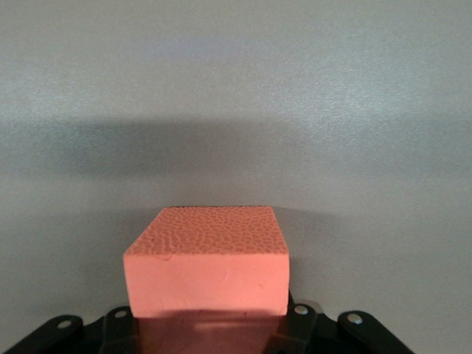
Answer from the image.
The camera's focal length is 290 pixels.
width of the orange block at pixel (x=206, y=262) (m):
0.059
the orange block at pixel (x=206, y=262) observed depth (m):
0.101
